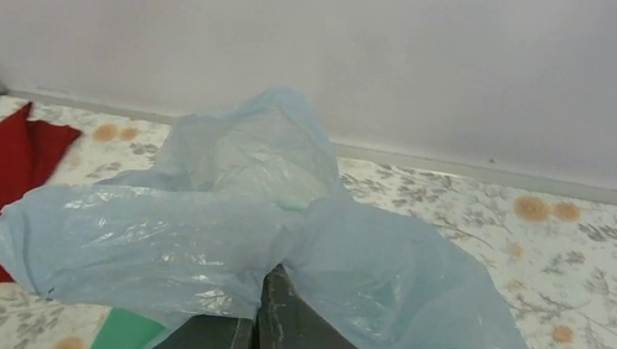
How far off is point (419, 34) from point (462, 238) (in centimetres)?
24.4

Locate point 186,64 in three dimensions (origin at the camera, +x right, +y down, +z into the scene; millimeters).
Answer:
(-170, -151, 737)

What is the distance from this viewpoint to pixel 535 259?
2.077ft

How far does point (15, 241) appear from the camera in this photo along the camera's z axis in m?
0.115

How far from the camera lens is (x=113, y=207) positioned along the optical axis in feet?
0.384

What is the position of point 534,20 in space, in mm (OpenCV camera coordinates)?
(223, -153, 560)

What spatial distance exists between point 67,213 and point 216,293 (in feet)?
0.131

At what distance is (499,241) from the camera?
65.0 centimetres

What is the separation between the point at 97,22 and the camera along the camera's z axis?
722mm

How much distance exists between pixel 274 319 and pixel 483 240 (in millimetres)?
601

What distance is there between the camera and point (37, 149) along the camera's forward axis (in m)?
0.752

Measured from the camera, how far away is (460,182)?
2.331 ft

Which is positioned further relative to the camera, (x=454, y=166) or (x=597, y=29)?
(x=454, y=166)

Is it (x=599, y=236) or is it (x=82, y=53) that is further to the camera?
(x=82, y=53)

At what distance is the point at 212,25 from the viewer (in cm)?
67.1

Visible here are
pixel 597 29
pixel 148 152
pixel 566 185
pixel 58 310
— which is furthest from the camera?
pixel 148 152

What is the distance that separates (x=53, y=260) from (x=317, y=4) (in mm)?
543

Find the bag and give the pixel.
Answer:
[227, 218]
